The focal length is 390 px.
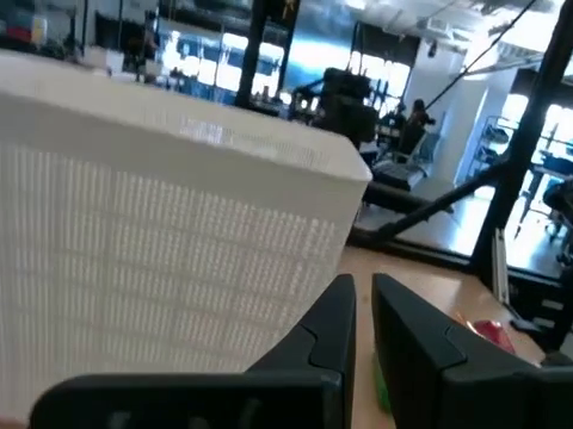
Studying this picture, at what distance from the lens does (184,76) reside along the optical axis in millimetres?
4415

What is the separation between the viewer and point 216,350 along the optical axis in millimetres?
235

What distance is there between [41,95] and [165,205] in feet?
1.115

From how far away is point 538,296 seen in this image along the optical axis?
2.575 ft

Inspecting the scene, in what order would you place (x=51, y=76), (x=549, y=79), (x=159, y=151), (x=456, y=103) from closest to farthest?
1. (x=159, y=151)
2. (x=51, y=76)
3. (x=549, y=79)
4. (x=456, y=103)

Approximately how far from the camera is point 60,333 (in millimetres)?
239

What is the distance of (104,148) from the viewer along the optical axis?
199mm

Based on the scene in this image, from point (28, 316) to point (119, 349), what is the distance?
55mm

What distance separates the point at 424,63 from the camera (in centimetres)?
414.7

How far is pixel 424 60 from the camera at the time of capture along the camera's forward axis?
4.138 metres

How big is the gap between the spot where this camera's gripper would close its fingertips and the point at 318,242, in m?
0.099

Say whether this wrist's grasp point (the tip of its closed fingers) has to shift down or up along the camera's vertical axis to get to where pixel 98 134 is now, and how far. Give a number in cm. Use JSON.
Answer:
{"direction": "up", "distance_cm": 5.9}

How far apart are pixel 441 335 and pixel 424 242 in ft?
2.718

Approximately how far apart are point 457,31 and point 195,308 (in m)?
4.672

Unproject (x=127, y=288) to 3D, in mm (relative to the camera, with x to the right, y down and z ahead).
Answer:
(-89, 42, 226)

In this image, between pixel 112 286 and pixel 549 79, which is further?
pixel 549 79

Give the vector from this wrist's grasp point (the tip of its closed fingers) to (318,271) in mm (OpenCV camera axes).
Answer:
(-3, 11, 104)

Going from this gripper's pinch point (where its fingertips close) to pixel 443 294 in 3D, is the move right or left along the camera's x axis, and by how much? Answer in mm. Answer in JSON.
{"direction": "right", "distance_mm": 255}

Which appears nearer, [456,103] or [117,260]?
[117,260]

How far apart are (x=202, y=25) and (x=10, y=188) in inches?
185.39

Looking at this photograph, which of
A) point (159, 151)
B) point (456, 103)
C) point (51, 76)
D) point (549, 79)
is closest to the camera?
point (159, 151)

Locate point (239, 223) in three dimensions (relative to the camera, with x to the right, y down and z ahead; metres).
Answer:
(-0.024, 0.005, 0.207)

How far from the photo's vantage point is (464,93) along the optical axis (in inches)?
163.54

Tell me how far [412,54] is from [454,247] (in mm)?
3944

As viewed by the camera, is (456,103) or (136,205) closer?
(136,205)

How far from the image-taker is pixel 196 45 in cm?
437.3

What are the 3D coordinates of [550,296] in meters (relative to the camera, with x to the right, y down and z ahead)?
(0.575, 0.178, 0.782)
